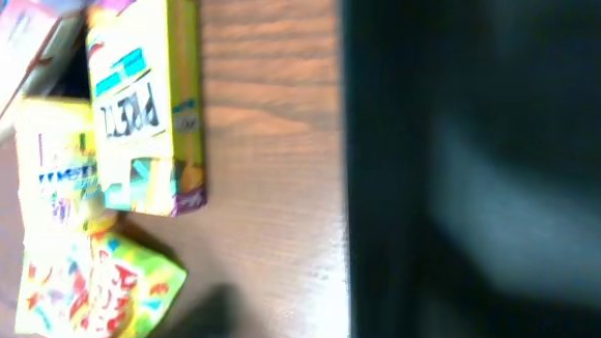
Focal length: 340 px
how far the packet at pixel (143, 62) from gripper fingers 18.2 cm
